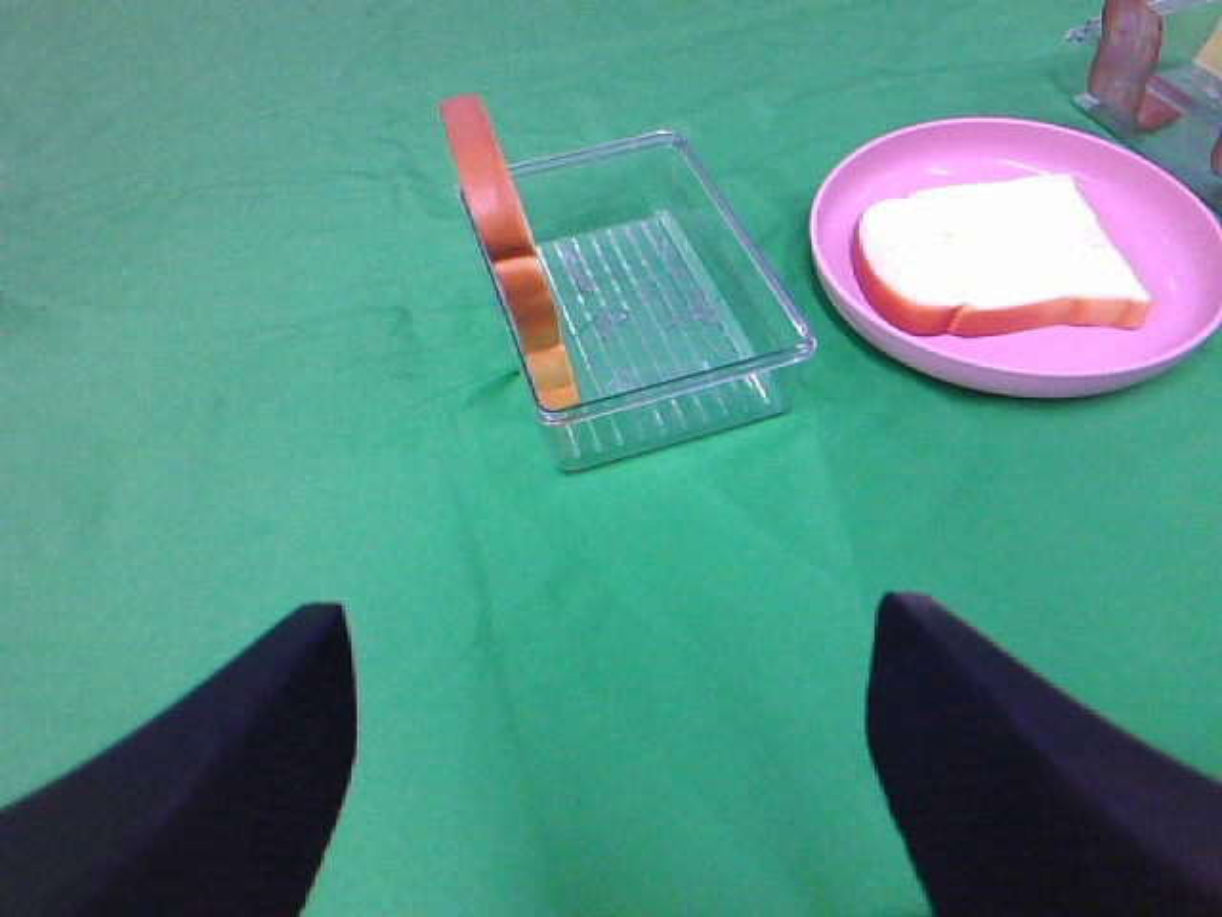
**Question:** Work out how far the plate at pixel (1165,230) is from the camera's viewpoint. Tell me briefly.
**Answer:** Along the camera's viewing axis, the plate at pixel (1165,230) is 20.3 inches out.

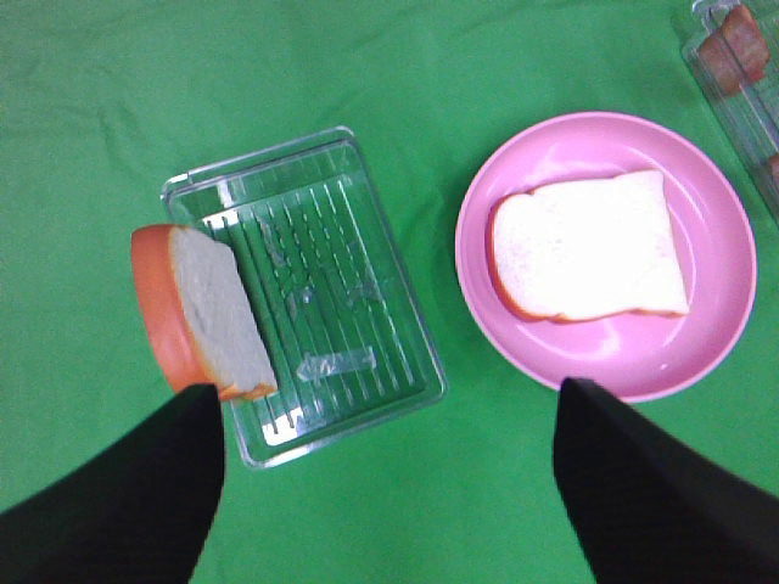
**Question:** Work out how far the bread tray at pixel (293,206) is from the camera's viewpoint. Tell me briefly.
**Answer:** Along the camera's viewing axis, the bread tray at pixel (293,206) is 17.4 inches out.

